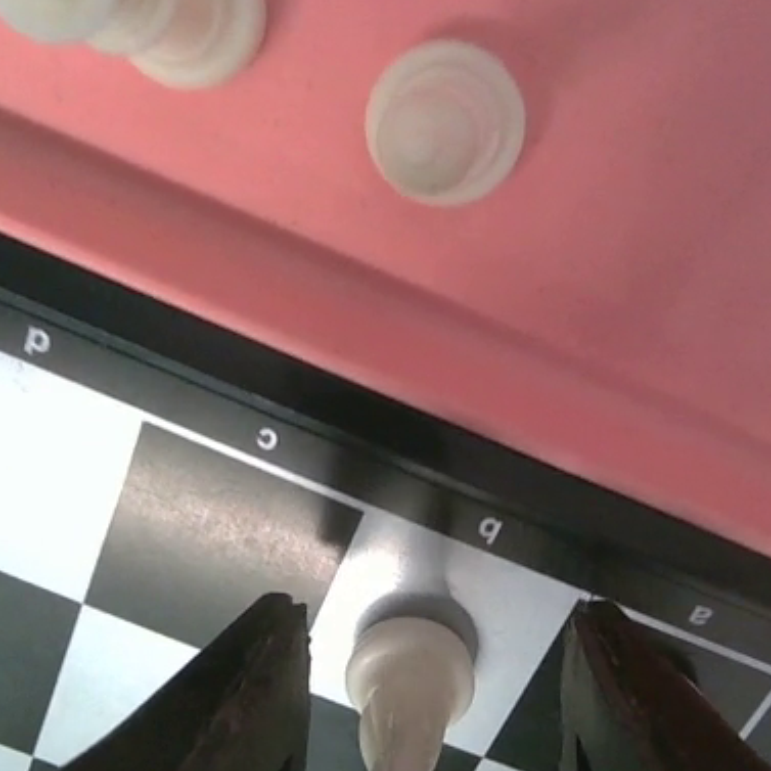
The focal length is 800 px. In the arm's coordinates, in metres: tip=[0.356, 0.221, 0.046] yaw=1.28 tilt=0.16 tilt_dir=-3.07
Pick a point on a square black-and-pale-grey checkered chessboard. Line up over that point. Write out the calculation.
Square black-and-pale-grey checkered chessboard: pixel (13, 549)
Spot straight below the gripper: (450, 574)
Error right in the picture ≈ -0.063 m
Error up in the picture ≈ 0.001 m
Picture right, in the arm's axes = (cos(yaw), sin(yaw)) = (cos(1.28), sin(1.28)) = (0.287, 0.958)
Picture up, in the arm's axes = (-sin(yaw), cos(yaw)) = (-0.958, 0.287)
Move = error right × picture right + error up × picture up = -0.063 × (0.287, 0.958) + 0.001 × (-0.958, 0.287) = (-0.019, -0.060) m
Target = tip + move = (0.356, 0.221) + (-0.019, -0.060) = (0.337, 0.161) m
Distance to move = √((-0.019)² + (-0.060)²) = 0.063 m
Lined up before moving (within 0.02 m)? 0.063 ≥ 0.02, so no
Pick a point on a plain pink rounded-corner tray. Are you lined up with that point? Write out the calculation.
Plain pink rounded-corner tray: pixel (767, 289)
Spot straight below the gripper: (450, 574)
Error right in the picture ≈ 0.042 m
Error up in the picture ≈ 0.038 m
Picture right, in the arm's axes = (cos(yaw), sin(yaw)) = (cos(1.28), sin(1.28)) = (0.287, 0.958)
Picture up, in the arm's axes = (-sin(yaw), cos(yaw)) = (-0.958, 0.287)
Move = error right × picture right + error up × picture up = 0.042 × (0.287, 0.958) + 0.038 × (-0.958, 0.287) = (-0.024, 0.051) m
Target = tip + move = (0.356, 0.221) + (-0.024, 0.051) = (0.332, 0.272) m
Distance to move = √((-0.024)² + 0.051²) = 0.056 m
Lined up (within 0.02 m)? 0.056 ≥ 0.02, so no
